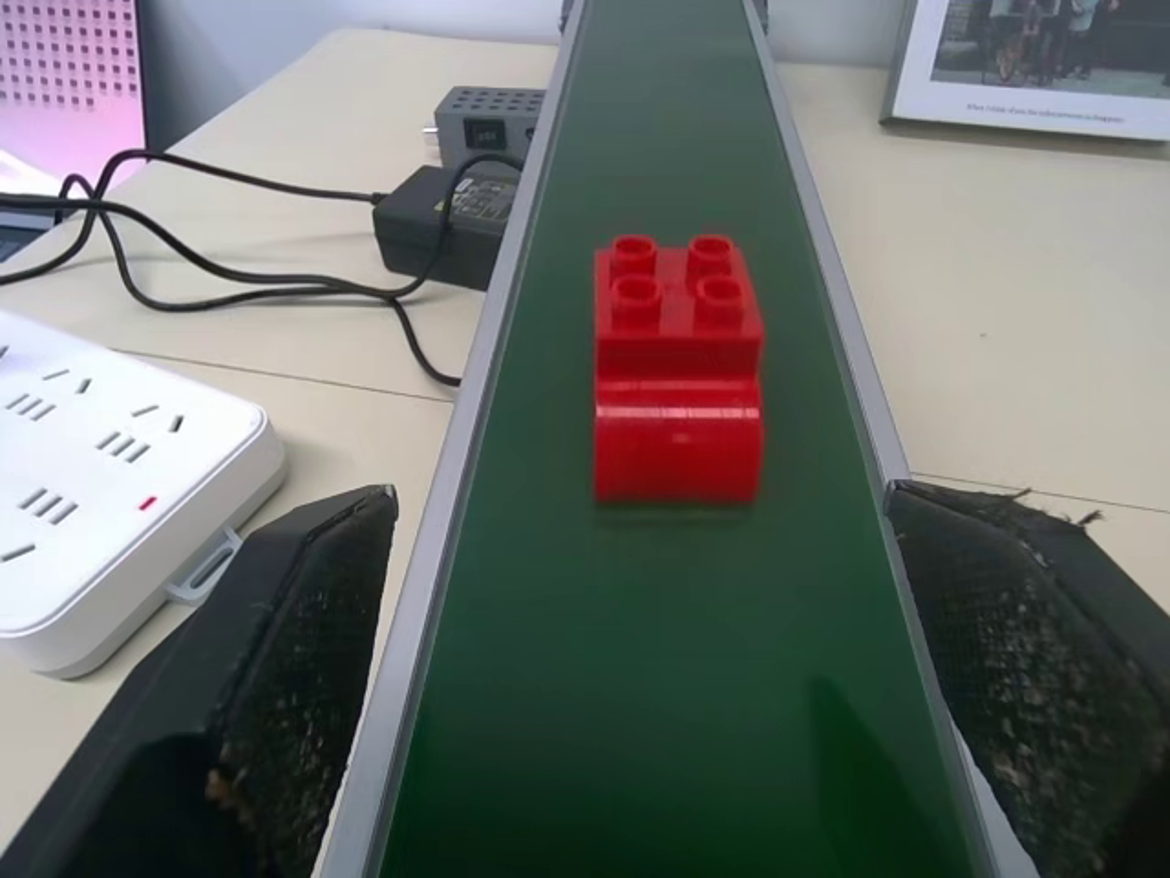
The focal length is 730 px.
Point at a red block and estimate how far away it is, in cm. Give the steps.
Location: (677, 321)
Opposite edges: (596, 369), (757, 369)
Apparent size = 757 − 596 = 161 px
True size ≈ 3.0 cm
Distance = focal length × true size / apparent size = 730 × 3.0 / 161 = 13.6 cm
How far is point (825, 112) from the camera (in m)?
0.477
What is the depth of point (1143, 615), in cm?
6.2
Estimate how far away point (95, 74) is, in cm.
61.6
